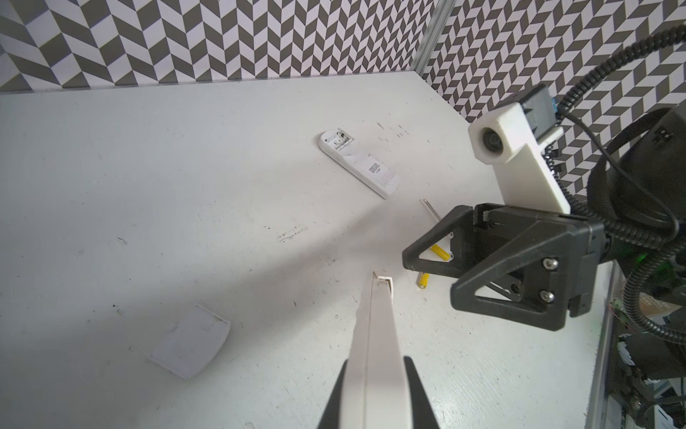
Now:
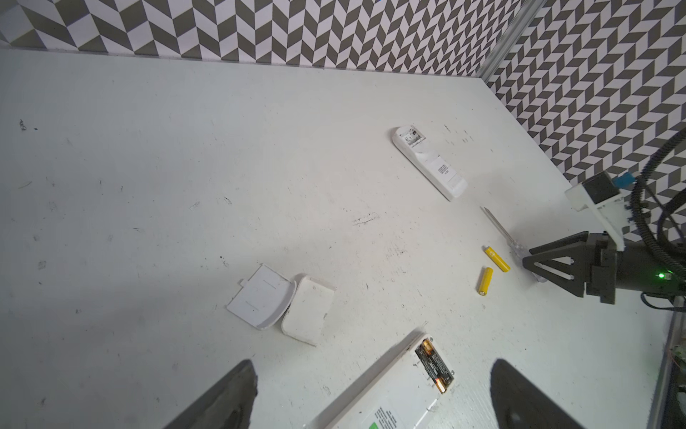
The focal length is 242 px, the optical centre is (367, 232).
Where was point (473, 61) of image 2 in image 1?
[404, 55]
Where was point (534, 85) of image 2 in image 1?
[465, 72]
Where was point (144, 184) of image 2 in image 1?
[6, 240]
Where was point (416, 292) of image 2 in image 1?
[351, 299]
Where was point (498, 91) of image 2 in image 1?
[434, 82]
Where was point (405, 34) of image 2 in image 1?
[325, 36]
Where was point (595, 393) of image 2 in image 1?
[542, 363]
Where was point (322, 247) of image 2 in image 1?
[241, 272]
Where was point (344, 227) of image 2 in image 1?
[267, 245]
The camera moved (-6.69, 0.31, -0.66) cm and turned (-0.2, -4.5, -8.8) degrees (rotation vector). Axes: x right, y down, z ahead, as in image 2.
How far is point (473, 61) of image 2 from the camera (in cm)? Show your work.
Match in image 1: (404, 55)
Lens distortion: small, but non-square pixels can throw off triangulation
Estimated depth: about 68.2 cm
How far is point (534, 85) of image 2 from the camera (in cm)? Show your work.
Match in image 1: (465, 72)
Lens distortion: small, but non-square pixels can throw off triangulation
Estimated depth: about 67.1 cm
